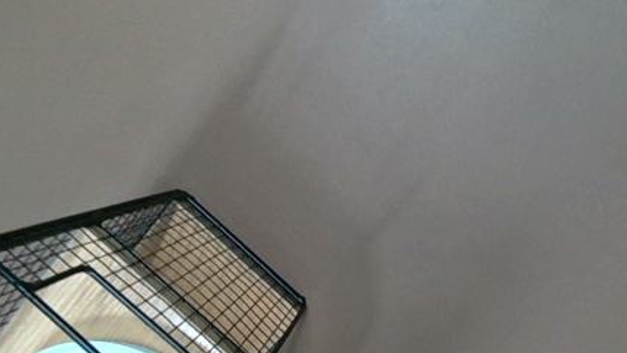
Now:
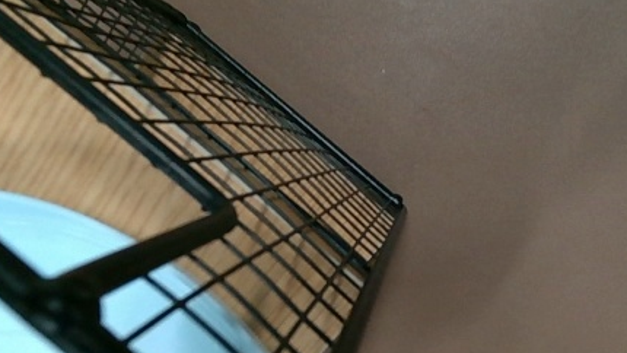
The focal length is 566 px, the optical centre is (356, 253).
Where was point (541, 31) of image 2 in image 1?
[382, 216]
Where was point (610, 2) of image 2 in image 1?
[417, 205]
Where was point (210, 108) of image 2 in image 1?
[199, 271]
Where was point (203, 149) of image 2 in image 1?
[195, 330]
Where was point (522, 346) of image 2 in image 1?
out of view
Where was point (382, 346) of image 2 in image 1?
out of view
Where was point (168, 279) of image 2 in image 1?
out of view
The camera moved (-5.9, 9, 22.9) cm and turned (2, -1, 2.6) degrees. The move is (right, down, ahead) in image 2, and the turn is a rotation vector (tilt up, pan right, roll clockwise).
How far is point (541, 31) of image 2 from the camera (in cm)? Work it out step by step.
In image 1: (382, 216)
Lens distortion: small
With the camera's turn undone = (382, 216) rotated by (-2, 1, -2.6) degrees = (391, 234)
Parallax in y = 234 - 31 = 203 px
Pixels from centre = 234 - 253 = -19 px
Depth = (focal length * move down - pixels from centre * move ahead) / parallax = (566 * 9 - (-19) * 22.9) / 203 = (5094 - (-435.1)) / 203 = 5529.1 / 203 = 27.2 cm
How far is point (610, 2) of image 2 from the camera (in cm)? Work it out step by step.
In image 1: (417, 205)
Lens distortion: small
With the camera's turn undone = (417, 205) rotated by (-2, 1, -2.6) degrees = (425, 222)
Parallax in y = 222 - 2 = 220 px
Pixels from centre = 222 - 253 = -31 px
Depth = (focal length * move down - pixels from centre * move ahead) / parallax = (566 * 9 - (-31) * 22.9) / 220 = (5094 - (-709.9)) / 220 = 5803.9 / 220 = 26.4 cm
